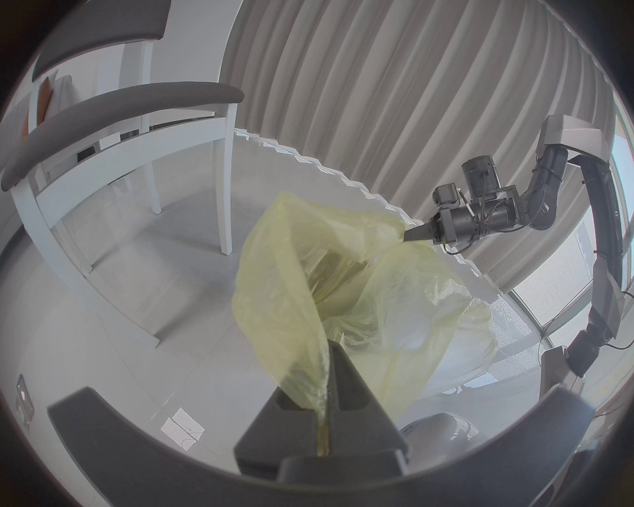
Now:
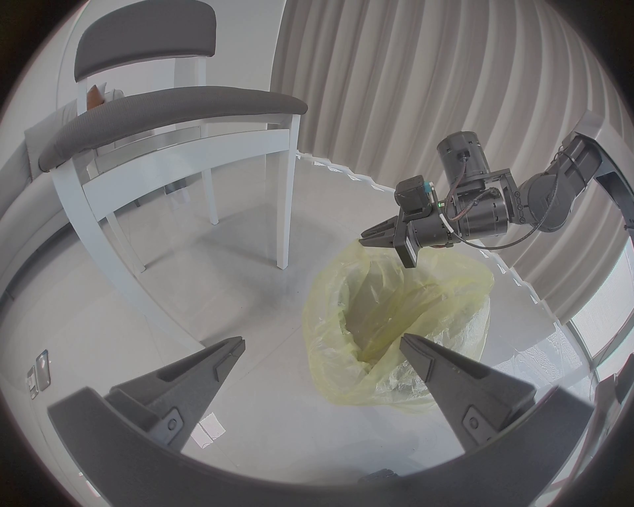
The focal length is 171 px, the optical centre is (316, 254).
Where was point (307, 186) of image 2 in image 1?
[253, 169]
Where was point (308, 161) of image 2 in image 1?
[256, 142]
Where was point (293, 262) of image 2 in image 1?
[238, 247]
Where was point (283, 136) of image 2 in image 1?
[219, 124]
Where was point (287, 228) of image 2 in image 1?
[229, 214]
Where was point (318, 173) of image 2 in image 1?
[265, 154]
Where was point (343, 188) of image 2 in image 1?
[289, 171]
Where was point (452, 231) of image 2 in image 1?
moved
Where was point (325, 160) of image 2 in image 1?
[273, 141]
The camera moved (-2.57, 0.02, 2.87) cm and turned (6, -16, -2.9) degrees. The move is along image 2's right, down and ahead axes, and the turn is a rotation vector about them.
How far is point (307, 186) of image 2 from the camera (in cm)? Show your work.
Same point in image 1: (253, 169)
Lens distortion: too large to triangulate
Depth by eye ≈ 102.6 cm
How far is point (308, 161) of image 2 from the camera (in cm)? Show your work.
Same point in image 1: (256, 142)
Lens distortion: too large to triangulate
Depth by eye ≈ 146.2 cm
